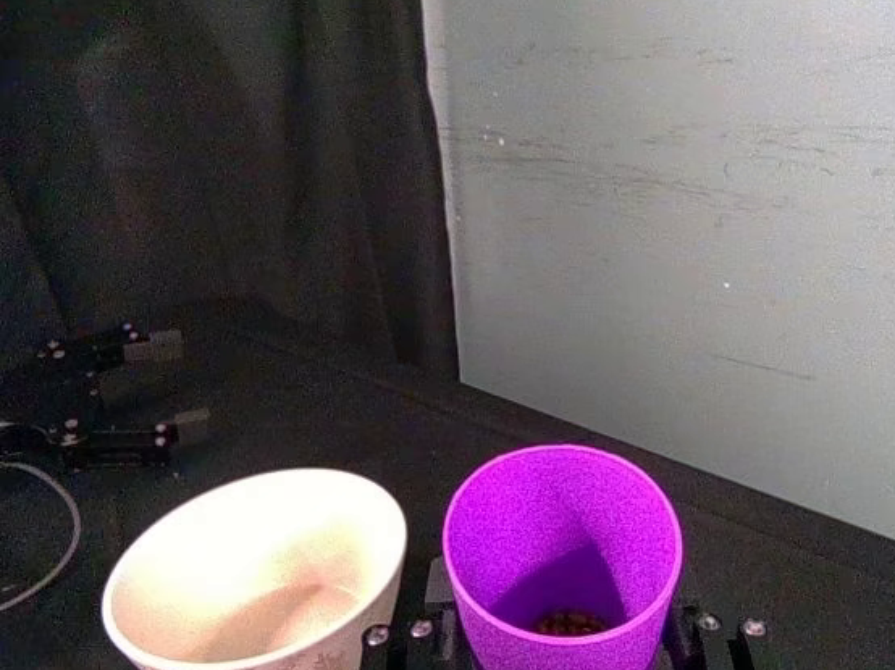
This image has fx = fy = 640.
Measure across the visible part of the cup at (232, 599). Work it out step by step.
Physical size ~ 12.7 cm
Edge pixels: (102, 599), (394, 599)
Size in the image = 394 - 102 = 292 px
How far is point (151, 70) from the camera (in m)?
0.745
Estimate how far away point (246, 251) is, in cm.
86.9
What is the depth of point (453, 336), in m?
0.991
